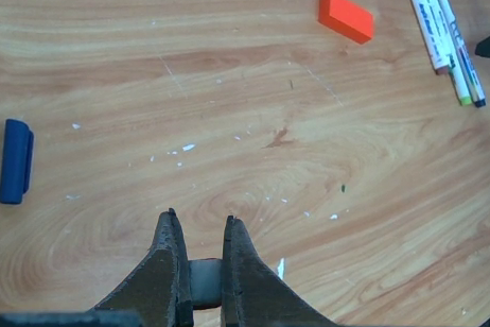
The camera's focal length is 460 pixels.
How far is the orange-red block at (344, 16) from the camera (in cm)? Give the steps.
True span ~ 5.4 cm
Endpoints: (319, 2), (372, 33)
Span in the image = sqrt((372 - 319)**2 + (33 - 2)**2) = 61 px
Depth = focal length * true span / span in the image = 460 * 5.4 / 61 = 40.7 cm
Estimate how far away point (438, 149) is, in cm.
42.4
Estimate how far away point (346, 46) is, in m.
0.387
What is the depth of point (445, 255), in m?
0.398
